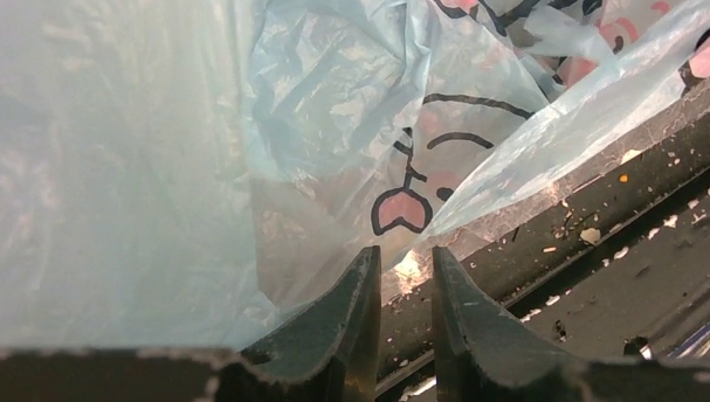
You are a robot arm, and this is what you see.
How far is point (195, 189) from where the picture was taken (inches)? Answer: Approximately 6.8 in.
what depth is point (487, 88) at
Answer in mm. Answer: 161 mm or so.
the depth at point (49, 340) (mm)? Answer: Somewhere near 162 mm.
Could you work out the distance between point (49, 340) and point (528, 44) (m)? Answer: Approximately 0.191 m.
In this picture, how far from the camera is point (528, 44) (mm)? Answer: About 192 mm.
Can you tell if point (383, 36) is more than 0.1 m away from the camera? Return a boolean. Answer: true
